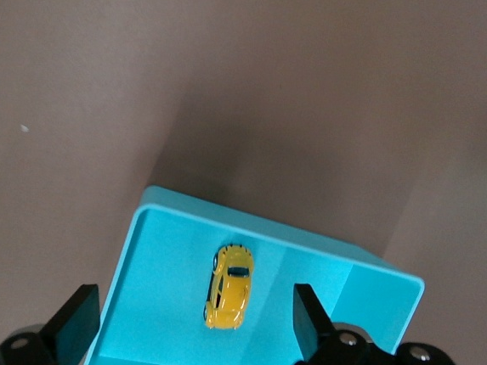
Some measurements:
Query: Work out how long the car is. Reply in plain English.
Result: I'd put the car at 0.10 meters.
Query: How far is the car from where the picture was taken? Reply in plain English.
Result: Its depth is about 0.37 meters.
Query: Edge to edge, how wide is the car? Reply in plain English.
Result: 0.05 meters or so.
